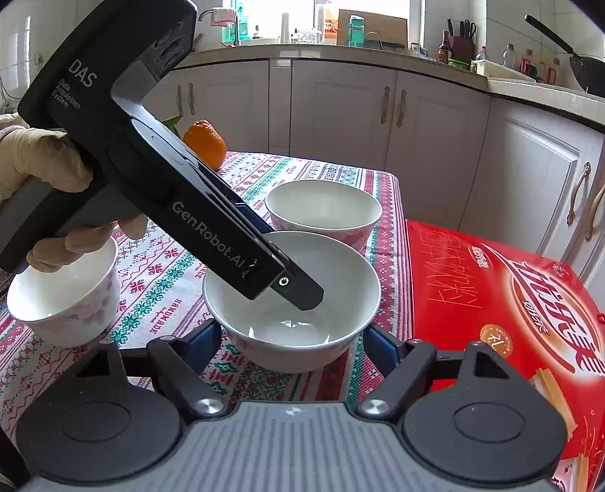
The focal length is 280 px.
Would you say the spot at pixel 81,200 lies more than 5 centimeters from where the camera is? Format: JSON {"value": true}
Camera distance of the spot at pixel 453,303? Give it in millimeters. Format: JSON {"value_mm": 245}
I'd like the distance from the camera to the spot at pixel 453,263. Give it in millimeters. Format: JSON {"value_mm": 295}
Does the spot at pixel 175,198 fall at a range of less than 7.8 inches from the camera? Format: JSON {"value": true}
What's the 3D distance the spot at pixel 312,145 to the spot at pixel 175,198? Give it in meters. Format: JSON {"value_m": 1.044}
